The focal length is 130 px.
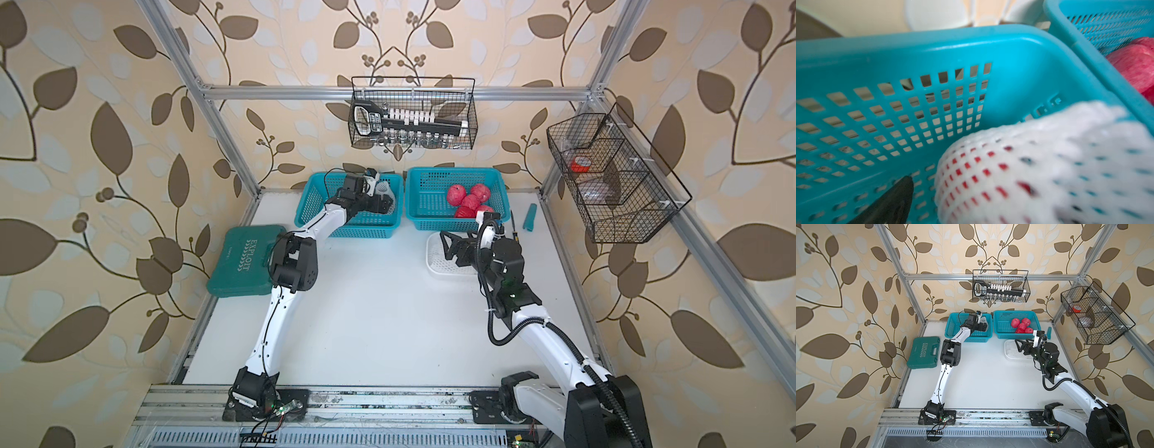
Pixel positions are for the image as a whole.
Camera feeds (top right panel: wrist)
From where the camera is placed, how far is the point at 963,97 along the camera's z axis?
0.331ft

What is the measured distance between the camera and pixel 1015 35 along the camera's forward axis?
8.0 cm

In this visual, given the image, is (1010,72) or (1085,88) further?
(1010,72)

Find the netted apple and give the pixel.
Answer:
(980, 184)

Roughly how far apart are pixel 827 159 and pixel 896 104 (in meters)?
0.063

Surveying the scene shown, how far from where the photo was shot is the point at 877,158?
109 millimetres

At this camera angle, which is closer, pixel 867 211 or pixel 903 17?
pixel 867 211

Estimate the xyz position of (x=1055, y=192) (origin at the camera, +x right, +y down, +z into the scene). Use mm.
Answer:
(35, 32, 53)

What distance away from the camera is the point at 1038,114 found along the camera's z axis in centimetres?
10.2

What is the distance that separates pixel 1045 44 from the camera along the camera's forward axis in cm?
8.3

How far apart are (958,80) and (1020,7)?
113 millimetres

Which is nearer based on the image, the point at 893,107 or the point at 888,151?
the point at 893,107

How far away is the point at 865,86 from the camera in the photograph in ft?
0.207

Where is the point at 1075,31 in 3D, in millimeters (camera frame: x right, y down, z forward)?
(78, -57, 96)

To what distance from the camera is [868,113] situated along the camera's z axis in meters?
0.074

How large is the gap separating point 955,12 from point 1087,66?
0.360 ft

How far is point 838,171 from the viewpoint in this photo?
0.099 meters

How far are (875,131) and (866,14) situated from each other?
75mm
